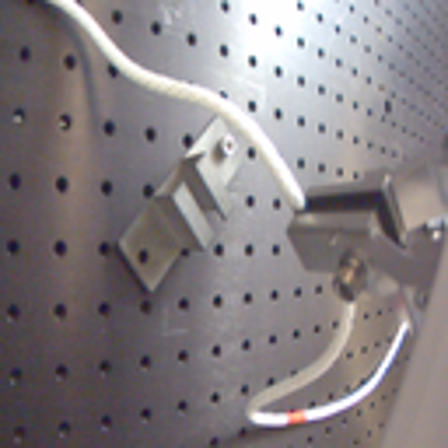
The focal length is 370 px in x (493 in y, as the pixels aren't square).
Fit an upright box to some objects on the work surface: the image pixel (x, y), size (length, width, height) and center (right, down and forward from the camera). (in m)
metal bracket: [173, 222], [0.085, 0.030, 0.028], [-0.017, -0.010, 0.201] m

